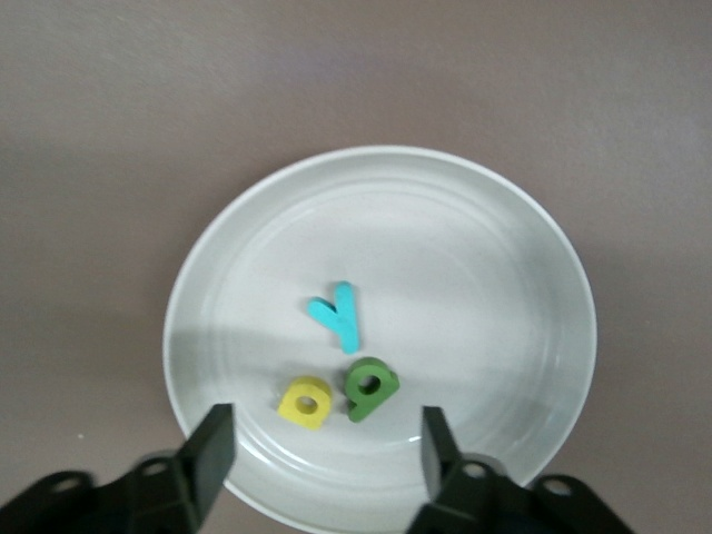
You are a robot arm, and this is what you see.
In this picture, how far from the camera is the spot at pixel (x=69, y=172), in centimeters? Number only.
19

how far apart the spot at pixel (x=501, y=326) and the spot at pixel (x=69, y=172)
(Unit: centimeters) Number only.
22

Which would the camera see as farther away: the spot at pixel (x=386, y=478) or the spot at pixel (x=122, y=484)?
spot at pixel (x=386, y=478)

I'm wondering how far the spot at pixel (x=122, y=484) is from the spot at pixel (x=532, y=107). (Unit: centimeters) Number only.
21

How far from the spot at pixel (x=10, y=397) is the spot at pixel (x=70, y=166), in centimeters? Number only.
13

